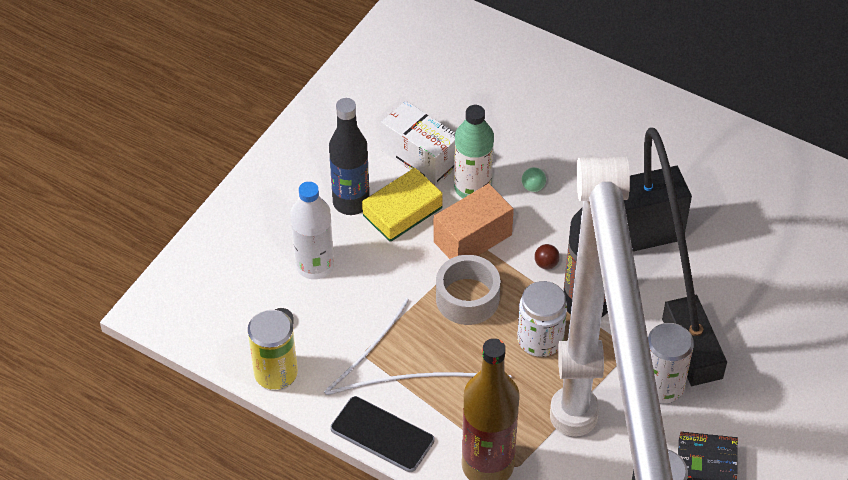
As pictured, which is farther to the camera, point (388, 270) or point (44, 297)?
point (44, 297)

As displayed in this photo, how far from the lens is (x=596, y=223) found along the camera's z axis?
211.9 cm

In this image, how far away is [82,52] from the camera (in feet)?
13.159

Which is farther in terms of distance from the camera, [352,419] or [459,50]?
[459,50]

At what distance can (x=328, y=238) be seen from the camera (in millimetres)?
2692

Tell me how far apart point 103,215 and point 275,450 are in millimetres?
693

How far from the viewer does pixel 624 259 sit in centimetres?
208.0

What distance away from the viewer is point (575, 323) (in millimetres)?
2383

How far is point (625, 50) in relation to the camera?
3.000 meters

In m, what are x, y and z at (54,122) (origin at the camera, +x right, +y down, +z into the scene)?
(-0.812, -0.258, 3.884)

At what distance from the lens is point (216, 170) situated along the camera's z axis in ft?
12.468

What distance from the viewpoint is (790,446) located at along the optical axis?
8.429 ft

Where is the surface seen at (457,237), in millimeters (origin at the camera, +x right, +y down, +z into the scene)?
(51, -4, 2712)

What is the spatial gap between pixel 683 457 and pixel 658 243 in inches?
15.67

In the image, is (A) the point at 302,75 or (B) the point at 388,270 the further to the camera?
(A) the point at 302,75

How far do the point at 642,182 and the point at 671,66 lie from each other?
1.082 ft

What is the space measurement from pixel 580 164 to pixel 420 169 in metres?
0.742
